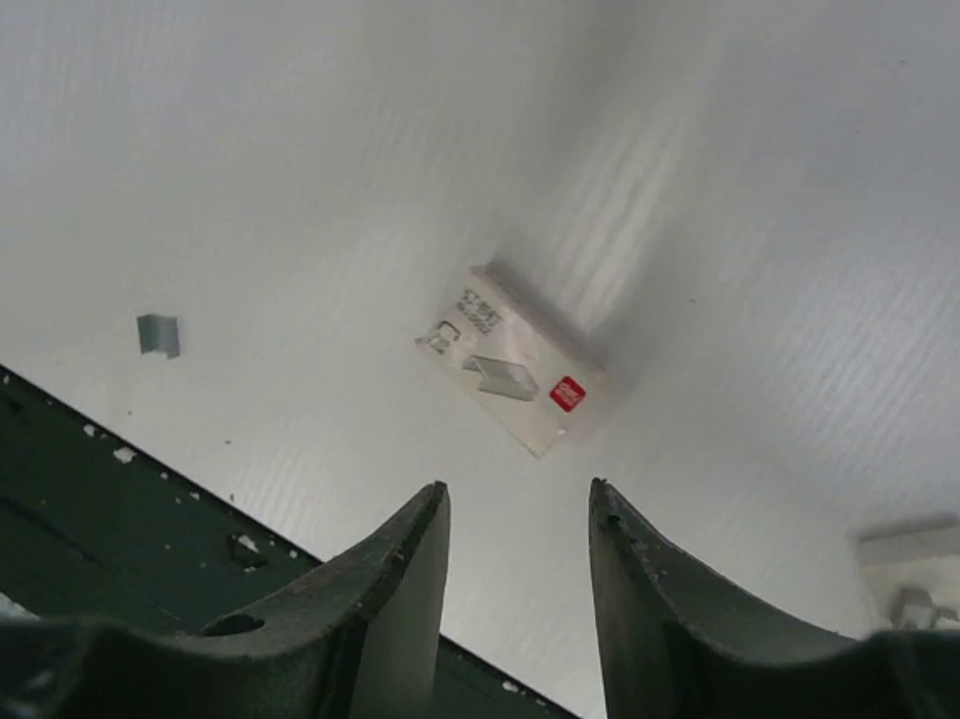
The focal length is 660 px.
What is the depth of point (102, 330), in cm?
25.4
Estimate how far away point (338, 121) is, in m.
0.203
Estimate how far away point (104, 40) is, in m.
0.216
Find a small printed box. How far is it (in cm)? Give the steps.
Position in the image: (495, 346)
Edges: (479, 402), (553, 324)
Span in pixels = sqrt((553 - 479)^2 + (402 - 324)^2) = 108 px
Actual span: about 3.2 cm
Distance from the camera = focal length * actual span / span in pixels = 660 * 3.2 / 108 = 19.6 cm
